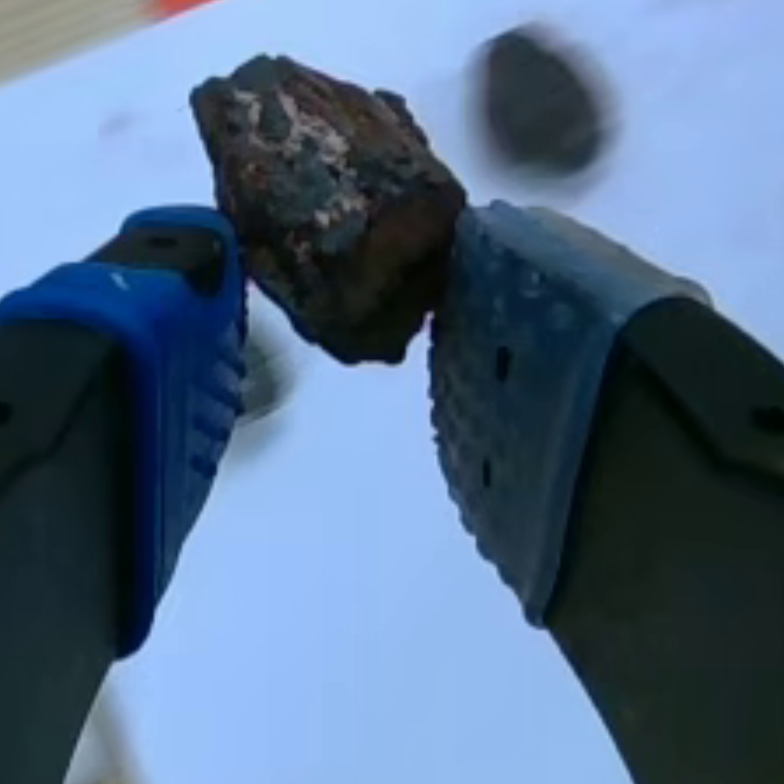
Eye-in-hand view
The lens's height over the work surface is 243 millimeters.
